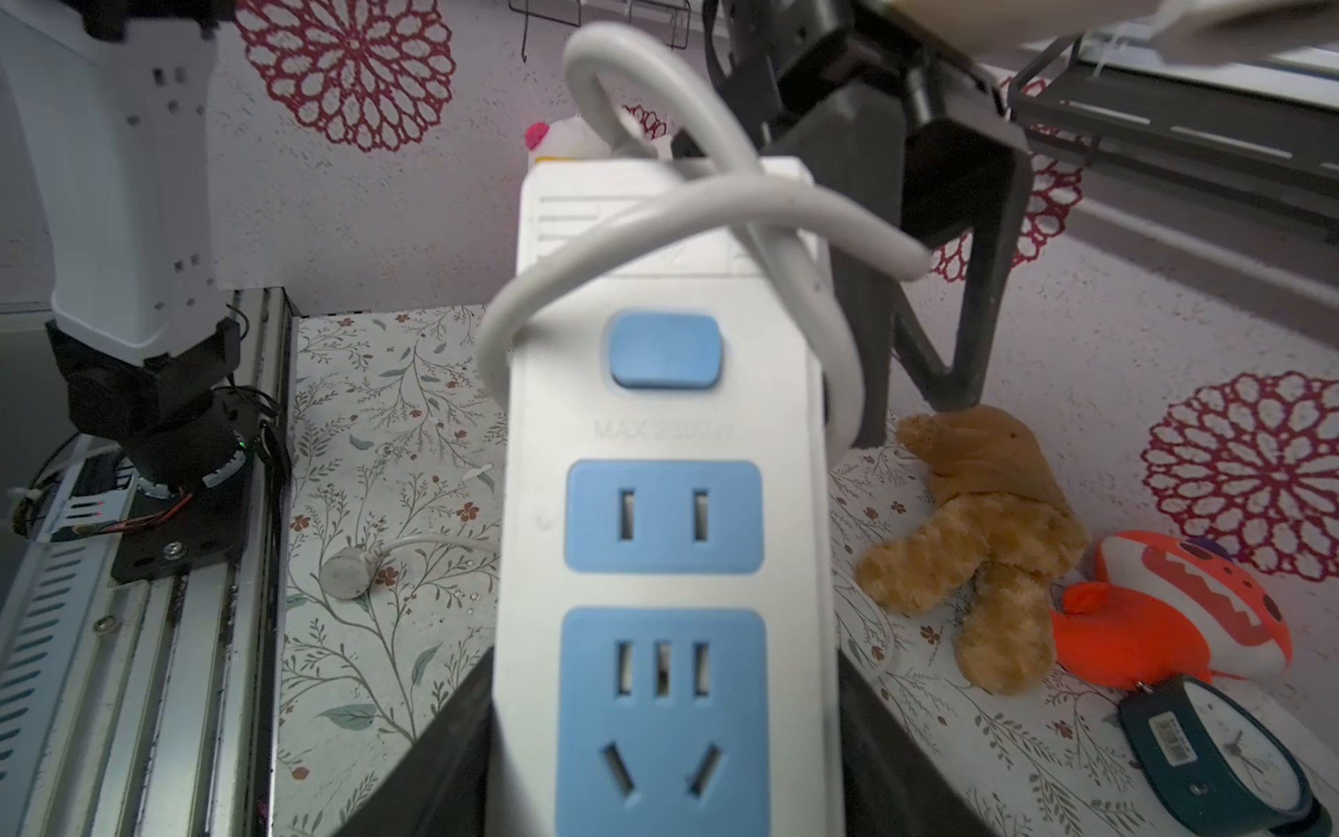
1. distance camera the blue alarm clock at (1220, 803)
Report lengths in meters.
0.325
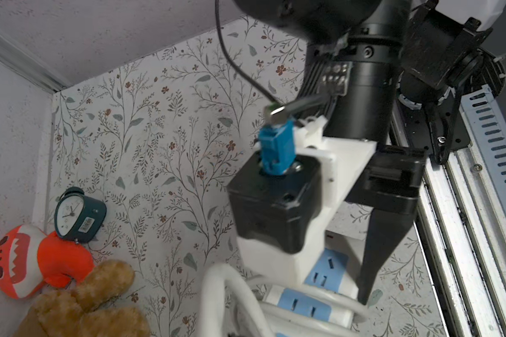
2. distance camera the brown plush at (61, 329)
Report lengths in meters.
0.448
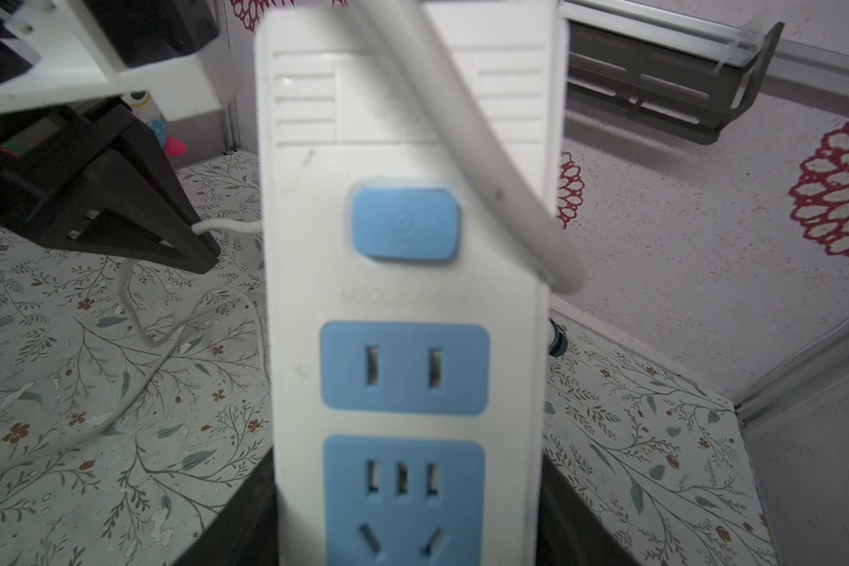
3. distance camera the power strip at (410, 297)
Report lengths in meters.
0.061
